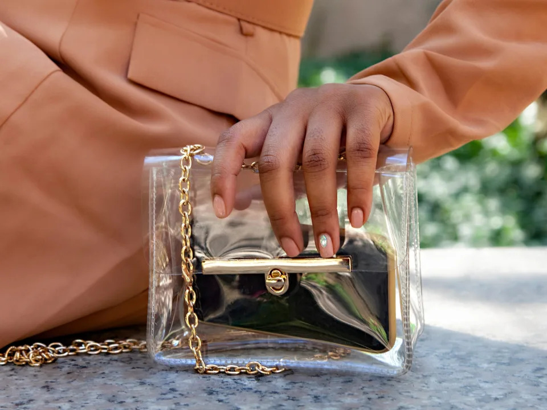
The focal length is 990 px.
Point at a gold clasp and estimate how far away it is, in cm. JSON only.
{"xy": [277, 269], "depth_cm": 69.4}
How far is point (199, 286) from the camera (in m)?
0.706
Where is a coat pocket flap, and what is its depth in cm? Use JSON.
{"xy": [198, 69], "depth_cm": 79.4}
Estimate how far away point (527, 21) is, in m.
0.773
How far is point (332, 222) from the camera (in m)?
0.667
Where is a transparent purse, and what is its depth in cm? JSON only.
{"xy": [272, 288], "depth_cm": 69.6}
